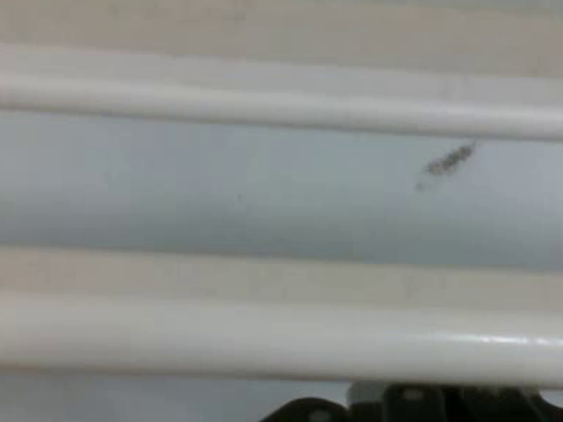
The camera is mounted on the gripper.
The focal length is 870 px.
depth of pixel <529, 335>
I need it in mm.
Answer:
Around 143 mm.
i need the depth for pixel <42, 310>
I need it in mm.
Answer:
It's roughly 128 mm from the lens.
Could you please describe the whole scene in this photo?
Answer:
Smooth, whitish horizontal bars or ledges run across the photo, with flat bluish-grey areas between them. There is a dark smudge towards the upper right, and part of a black gripper shows at the bottom edge.
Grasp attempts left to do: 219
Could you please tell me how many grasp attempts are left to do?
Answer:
219 grasp attempts
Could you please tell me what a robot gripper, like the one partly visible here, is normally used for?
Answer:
Grasping and holding objects
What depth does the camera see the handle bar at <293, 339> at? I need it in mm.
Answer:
135 mm or so.
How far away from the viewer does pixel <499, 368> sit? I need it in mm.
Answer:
Roughly 143 mm.
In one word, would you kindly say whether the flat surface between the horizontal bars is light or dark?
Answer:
Light
